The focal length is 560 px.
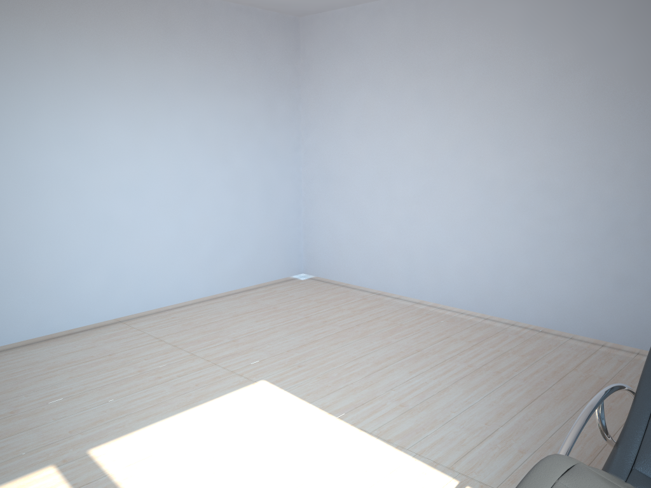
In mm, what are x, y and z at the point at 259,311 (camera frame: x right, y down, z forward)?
(-633, 645, 5373)

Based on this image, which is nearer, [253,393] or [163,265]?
[253,393]

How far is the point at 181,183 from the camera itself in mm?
5368

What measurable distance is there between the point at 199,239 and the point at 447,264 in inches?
95.4

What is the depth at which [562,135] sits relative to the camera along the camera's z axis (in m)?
4.45

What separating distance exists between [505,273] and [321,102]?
107 inches

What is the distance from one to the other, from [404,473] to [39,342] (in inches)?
129

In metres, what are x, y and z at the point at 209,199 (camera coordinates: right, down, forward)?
(-1.16, -0.44, 5.62)

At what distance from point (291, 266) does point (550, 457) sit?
506 centimetres

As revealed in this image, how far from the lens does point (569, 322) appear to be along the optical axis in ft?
15.1

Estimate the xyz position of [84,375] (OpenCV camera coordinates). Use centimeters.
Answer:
(-168, 92, 392)

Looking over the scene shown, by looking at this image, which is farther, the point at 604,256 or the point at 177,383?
the point at 604,256

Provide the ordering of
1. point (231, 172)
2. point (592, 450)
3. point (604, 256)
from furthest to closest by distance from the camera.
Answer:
point (231, 172) > point (604, 256) > point (592, 450)

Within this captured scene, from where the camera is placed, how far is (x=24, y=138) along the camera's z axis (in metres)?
4.32

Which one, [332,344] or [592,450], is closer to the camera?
[592,450]

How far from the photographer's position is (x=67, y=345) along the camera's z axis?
4506 millimetres

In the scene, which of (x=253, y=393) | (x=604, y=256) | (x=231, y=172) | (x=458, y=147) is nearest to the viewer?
(x=253, y=393)

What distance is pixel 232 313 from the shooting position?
5319 millimetres

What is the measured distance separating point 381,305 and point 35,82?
3.56m

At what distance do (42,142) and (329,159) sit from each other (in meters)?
2.87

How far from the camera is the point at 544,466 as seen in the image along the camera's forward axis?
1571mm

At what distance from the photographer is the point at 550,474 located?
153 centimetres

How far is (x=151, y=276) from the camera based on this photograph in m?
5.26
